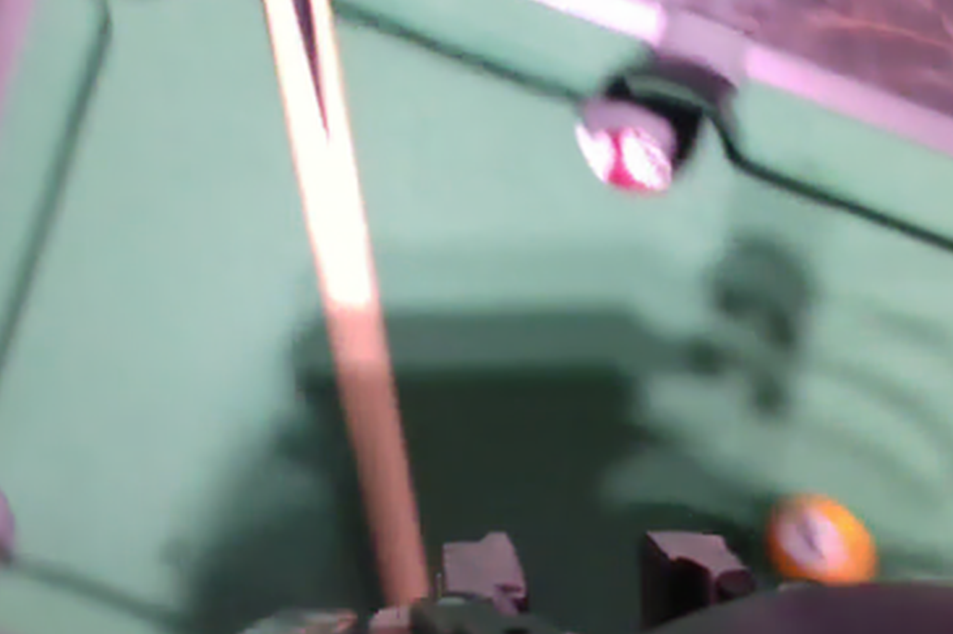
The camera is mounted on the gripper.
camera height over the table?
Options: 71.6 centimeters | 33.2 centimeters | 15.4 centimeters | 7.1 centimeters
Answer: 33.2 centimeters
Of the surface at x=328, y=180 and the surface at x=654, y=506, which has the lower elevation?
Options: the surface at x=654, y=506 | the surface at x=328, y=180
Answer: the surface at x=654, y=506
